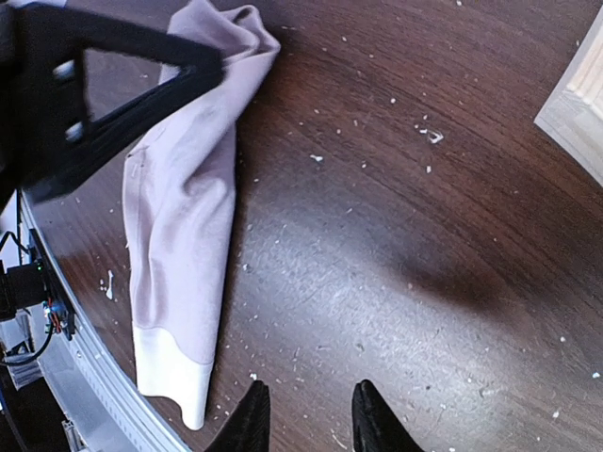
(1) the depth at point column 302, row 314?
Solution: 0.154 metres
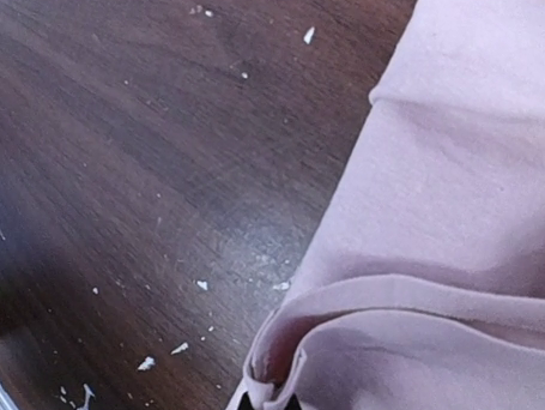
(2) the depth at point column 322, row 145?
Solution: 0.103 metres
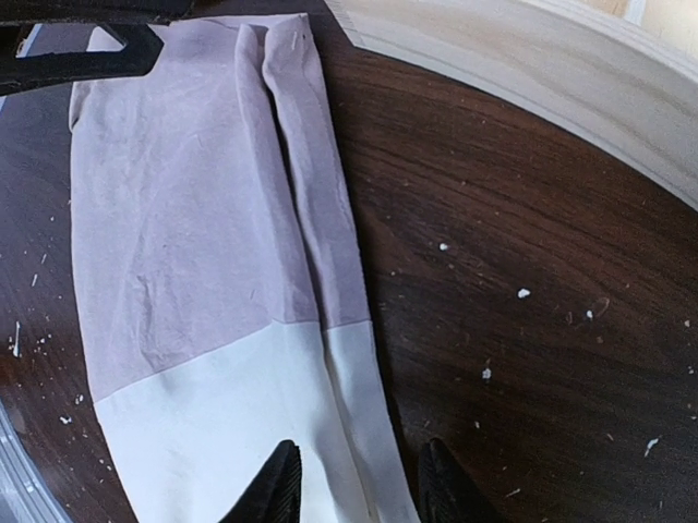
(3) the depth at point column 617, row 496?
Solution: 0.079 metres
